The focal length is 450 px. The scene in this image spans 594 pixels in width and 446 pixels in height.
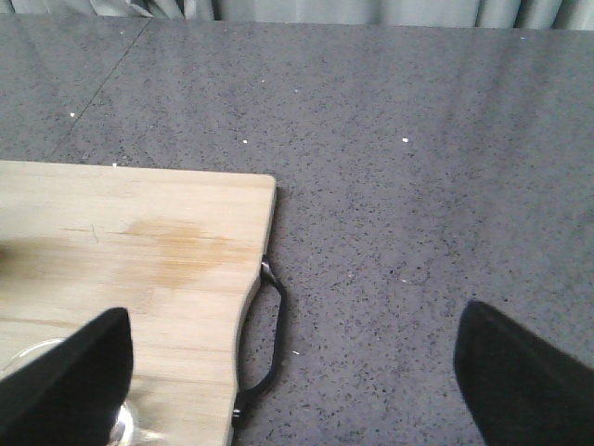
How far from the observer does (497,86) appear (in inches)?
19.63

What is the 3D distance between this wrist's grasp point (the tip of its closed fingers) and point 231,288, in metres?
0.190

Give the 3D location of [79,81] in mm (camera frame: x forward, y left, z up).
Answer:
(516, 249, 148)

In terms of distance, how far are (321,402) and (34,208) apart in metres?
0.261

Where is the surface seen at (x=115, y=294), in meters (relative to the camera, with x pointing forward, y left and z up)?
(0.300, 0.121, -0.053)

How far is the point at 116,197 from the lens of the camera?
361 millimetres

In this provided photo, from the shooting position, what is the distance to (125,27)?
0.606 metres

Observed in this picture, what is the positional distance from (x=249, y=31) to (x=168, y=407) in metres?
0.490

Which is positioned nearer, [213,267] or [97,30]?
[213,267]

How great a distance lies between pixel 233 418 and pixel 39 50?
0.530 m

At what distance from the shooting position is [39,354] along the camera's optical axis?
27.2 centimetres

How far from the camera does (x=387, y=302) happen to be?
313mm

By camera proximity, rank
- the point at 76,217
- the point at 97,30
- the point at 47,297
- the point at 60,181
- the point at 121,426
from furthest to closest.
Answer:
the point at 97,30, the point at 60,181, the point at 76,217, the point at 47,297, the point at 121,426

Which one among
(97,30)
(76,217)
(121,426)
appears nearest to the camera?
(121,426)

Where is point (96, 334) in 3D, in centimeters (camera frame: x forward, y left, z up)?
(9.7, 4.3, -2.6)

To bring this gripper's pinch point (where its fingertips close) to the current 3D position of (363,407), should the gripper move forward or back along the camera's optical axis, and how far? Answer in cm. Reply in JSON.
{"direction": "forward", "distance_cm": 14.8}

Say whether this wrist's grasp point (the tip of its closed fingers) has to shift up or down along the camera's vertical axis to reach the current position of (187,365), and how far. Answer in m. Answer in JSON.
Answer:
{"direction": "down", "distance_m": 0.056}

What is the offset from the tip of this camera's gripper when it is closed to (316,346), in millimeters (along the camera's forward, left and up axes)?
(174, -9, -53)

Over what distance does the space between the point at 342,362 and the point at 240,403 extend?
0.068m

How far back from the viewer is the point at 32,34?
0.596 metres

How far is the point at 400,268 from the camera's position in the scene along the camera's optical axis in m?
0.333

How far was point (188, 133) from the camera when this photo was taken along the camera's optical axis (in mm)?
448

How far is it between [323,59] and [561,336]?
39.1cm

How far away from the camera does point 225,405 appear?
0.249 metres

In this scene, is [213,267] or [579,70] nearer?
[213,267]

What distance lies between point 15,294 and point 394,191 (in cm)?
29.1

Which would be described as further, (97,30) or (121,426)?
(97,30)
